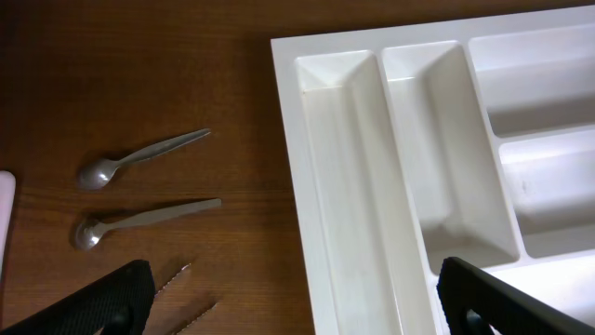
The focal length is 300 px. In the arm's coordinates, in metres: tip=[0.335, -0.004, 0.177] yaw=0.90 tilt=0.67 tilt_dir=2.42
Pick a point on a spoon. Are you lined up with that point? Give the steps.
Spoon: at (96, 175)
Going straight down, the gripper lands at: (288, 248)
Error right in the image ≈ -0.176 m
Error up in the image ≈ 0.063 m
Image right, in the arm's axes = (cos(yaw), sin(yaw)) = (cos(0.90), sin(0.90)) = (0.622, 0.783)
Image up, in the arm's axes = (-sin(yaw), cos(yaw)) = (-0.783, 0.622)
Move = error right · image right + error up · image up = -0.176 · (0.622, 0.783) + 0.063 · (-0.783, 0.622) = (-0.159, -0.099) m
Goal = tip + move = (0.335, -0.004) + (-0.159, -0.099) = (0.176, -0.103) m
Distance to move = √((-0.159)² + (-0.099)²) = 0.187 m
Lined up (within 0.02 m)? 0.187 ≥ 0.02, so no
